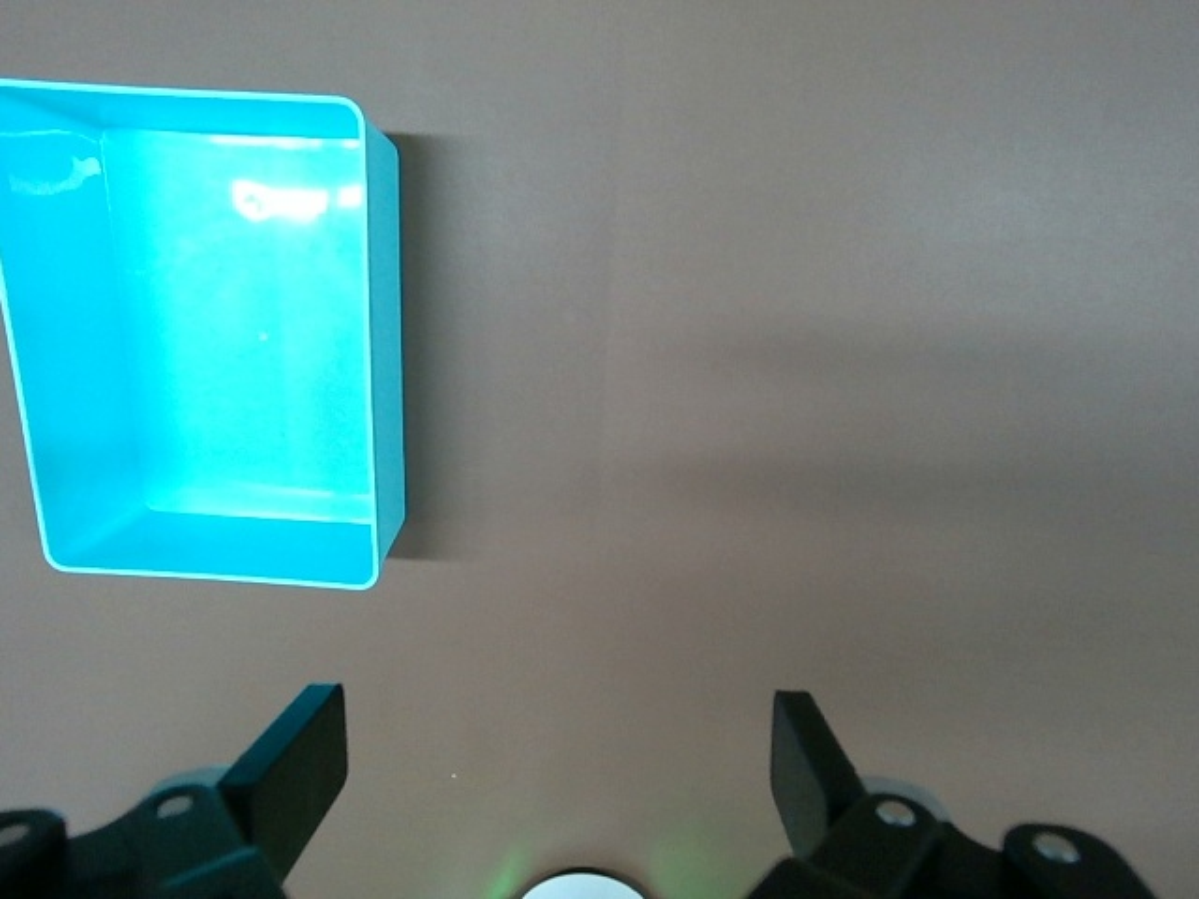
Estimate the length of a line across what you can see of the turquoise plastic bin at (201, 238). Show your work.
Physical span ≈ 32.0 cm
Opposite edges: (202, 90), (202, 577)
Span in pixels = 577 − 90 = 487 px
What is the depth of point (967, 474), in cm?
58.2
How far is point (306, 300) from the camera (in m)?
0.557
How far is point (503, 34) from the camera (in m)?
0.510
